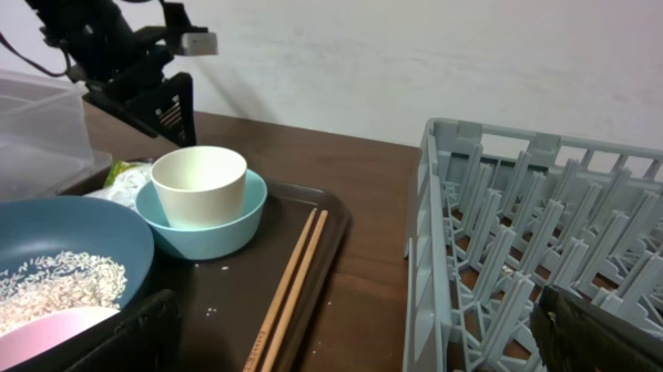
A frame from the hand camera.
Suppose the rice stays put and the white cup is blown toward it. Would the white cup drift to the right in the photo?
no
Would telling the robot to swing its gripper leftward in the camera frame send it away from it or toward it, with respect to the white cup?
toward it
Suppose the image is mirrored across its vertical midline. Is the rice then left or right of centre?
right
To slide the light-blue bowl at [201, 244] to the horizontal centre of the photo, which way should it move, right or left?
right
